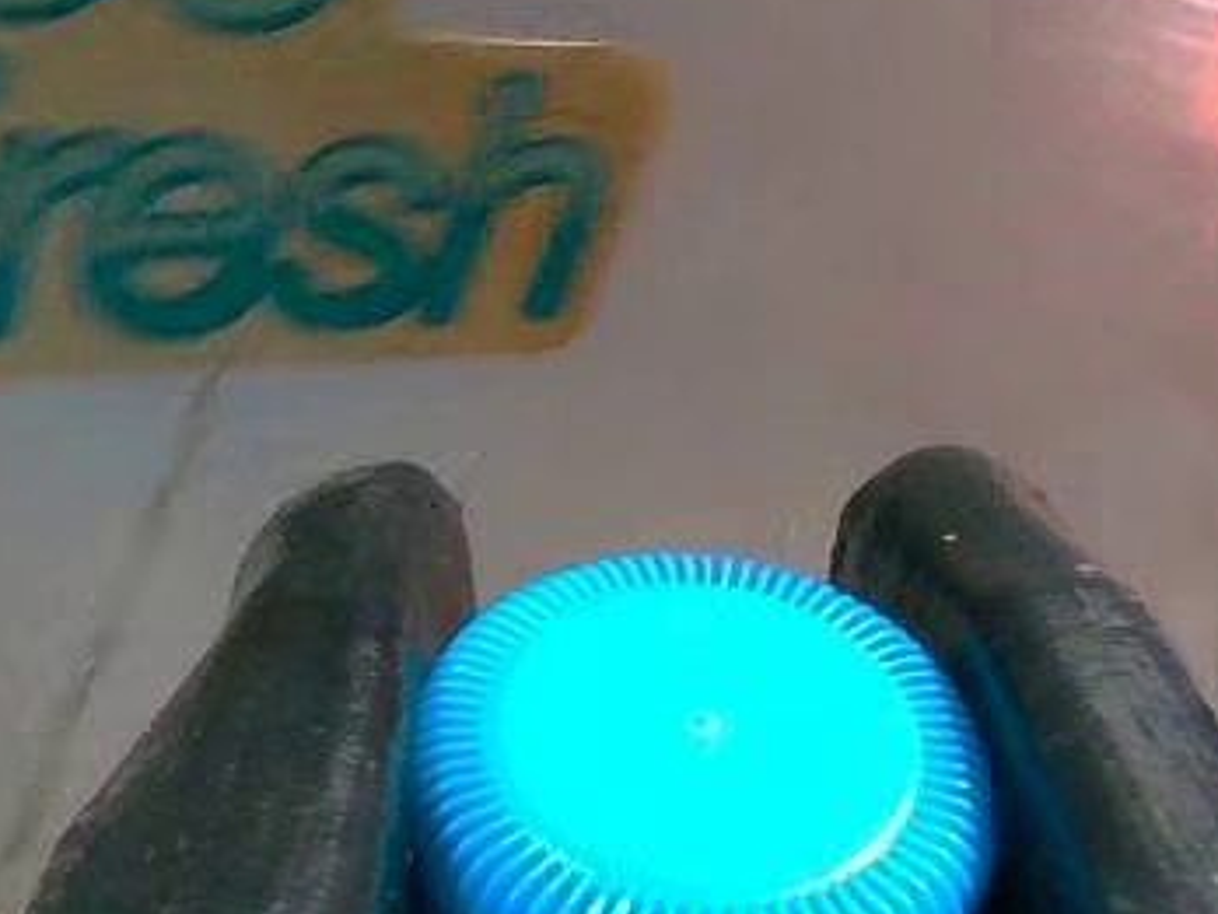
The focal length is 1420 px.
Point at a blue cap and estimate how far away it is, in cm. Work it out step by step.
Location: (708, 803)
Opposite edges: (421, 864), (988, 864)
Apparent size = 988 - 421 = 567 px
Actual size ≈ 2.8 cm
Distance from the camera = focal length * actual size / apparent size = 1420 * 2.8 / 567 = 7.0 cm
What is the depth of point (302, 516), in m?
0.09
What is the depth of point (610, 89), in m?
0.22
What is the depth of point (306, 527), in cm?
8.5
